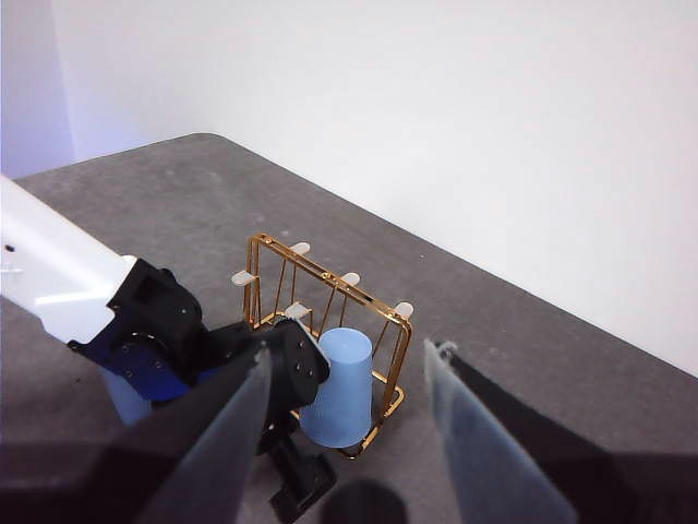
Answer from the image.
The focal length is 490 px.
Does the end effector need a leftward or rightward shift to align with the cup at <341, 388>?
left
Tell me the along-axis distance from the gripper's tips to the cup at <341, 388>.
0.307 m
